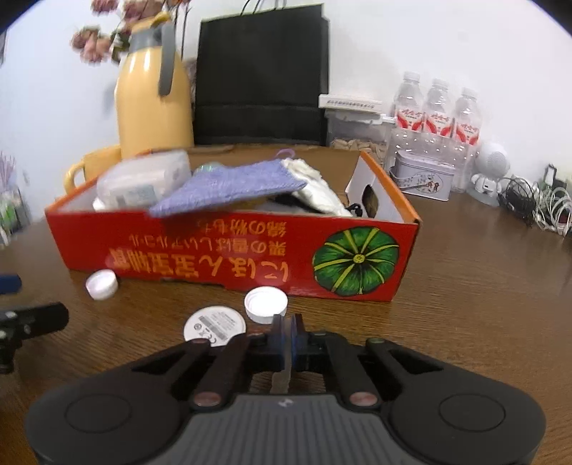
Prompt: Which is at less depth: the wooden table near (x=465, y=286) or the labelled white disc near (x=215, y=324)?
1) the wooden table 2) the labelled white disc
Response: 2

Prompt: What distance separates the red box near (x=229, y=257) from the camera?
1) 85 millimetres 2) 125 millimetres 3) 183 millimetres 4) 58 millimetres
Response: 3

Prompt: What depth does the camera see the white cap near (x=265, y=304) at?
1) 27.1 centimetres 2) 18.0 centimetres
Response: 2

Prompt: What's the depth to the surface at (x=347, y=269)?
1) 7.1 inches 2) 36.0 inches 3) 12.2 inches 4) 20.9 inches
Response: 1

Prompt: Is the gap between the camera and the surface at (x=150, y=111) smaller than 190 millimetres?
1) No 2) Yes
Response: 1

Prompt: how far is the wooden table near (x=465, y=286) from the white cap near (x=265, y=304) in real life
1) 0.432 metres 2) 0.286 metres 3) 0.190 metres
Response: 3

